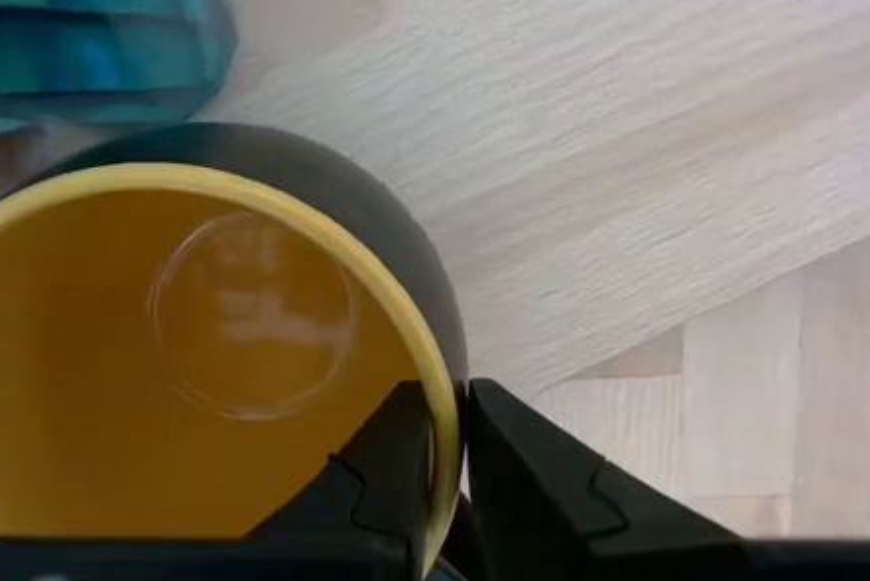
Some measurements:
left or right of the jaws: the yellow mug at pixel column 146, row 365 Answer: Hmm, left.
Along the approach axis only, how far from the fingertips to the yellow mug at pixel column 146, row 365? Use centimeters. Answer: 4.9 cm.
